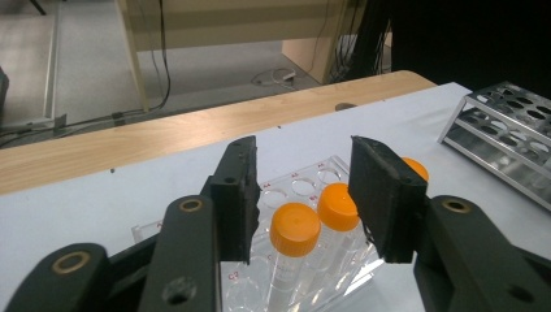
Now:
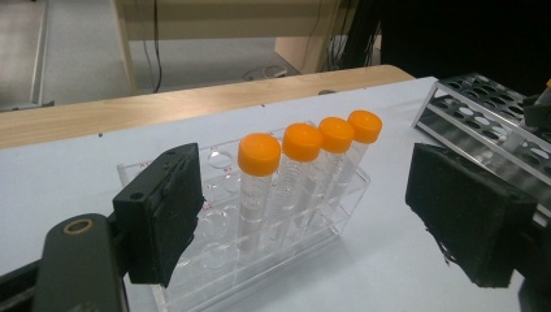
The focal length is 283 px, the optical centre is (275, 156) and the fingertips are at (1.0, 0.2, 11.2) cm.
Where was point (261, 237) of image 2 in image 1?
[293, 299]
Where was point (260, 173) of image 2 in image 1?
[297, 254]
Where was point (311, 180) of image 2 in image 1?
[347, 237]
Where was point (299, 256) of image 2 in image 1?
[332, 306]
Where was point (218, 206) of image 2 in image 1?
[247, 266]
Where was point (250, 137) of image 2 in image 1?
[284, 210]
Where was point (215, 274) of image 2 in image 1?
out of view
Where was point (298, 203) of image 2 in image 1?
[332, 264]
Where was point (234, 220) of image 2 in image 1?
[264, 284]
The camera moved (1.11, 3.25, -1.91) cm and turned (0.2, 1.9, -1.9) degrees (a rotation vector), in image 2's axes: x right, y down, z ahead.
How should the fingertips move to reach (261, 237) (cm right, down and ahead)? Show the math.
Same point in image 1: (293, 299)
Lens distortion: small
Without the rotation = (293, 299) rotated by (-0.2, -1.9, 1.9) degrees = (279, 300)
Shift in y = 300 - 237 = 63 px
Pixels from centre = 300 - 156 = 144 px
Depth = (focal length × move down - pixels from centre × move ahead) / shift = (283 × 3.25 - 144 × (-1.91)) / 63 = (919.75 - (-275.04)) / 63 = 1194.79 / 63 = 19.0 cm
Right of the camera = (x - centre x) × depth / focal length = (261 - 275) × 19.0 / 283 = -0.9 cm
Down from the camera = (y - centre y) × depth / focal length = (237 - 156) × 19.0 / 283 = 5.4 cm
From the fingertips = (right, down, depth) - fingertips = (-0.9, 5.4, 19.0) - (1.0, 0.2, 11.2) = (-1.9, 5.2, 7.8) cm
Would the fingertips close on that exact spot? no
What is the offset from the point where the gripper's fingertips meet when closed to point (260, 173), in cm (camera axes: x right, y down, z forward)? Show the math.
Same point in image 1: (297, 254)
Lens distortion: small
Without the rotation = (297, 254) rotated by (-0.2, -1.9, 1.9) degrees = (284, 255)
Shift in y = 255 - 173 = 82 px
Pixels from centre = 255 - 156 = 99 px
Depth = (focal length × move down - pixels from centre × move ahead) / shift = (283 × 3.25 - 99 × (-1.91)) / 82 = (919.75 - (-189.09)) / 82 = 1108.84 / 82 = 13.5 cm
Right of the camera = (x - centre x) × depth / focal length = (260 - 275) × 13.5 / 283 = -0.7 cm
Down from the camera = (y - centre y) × depth / focal length = (173 - 156) × 13.5 / 283 = 0.8 cm
From the fingertips = (right, down, depth) - fingertips = (-0.7, 0.8, 13.5) - (1.0, 0.2, 11.2) = (-1.7, 0.6, 2.3) cm
Would the fingertips close on that exact spot? no
